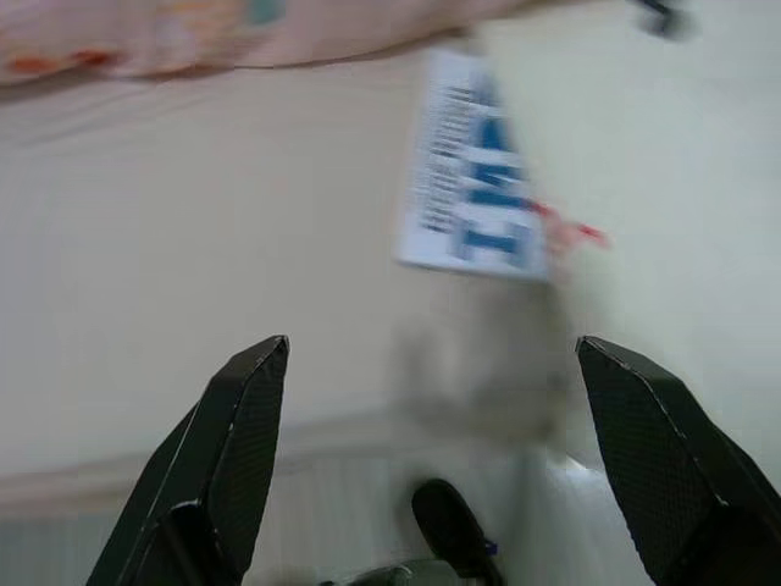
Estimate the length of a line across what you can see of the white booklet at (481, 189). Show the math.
Actual size ≈ 12.0 cm
Edges: (471, 273), (494, 81)
Apparent size = √((494 - 471)² + (273 - 81)²) = 193 px
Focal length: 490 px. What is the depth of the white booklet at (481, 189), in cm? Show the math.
Depth = focal length × actual size / apparent size = 490 × 12.0 / 193 = 30.5 cm
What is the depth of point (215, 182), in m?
0.331
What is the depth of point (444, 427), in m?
0.289
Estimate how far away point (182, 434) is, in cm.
7.5
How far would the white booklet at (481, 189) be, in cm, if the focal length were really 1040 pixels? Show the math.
Depth = focal length × actual size / apparent size = 1040 × 12.0 / 193 = 64.7 cm
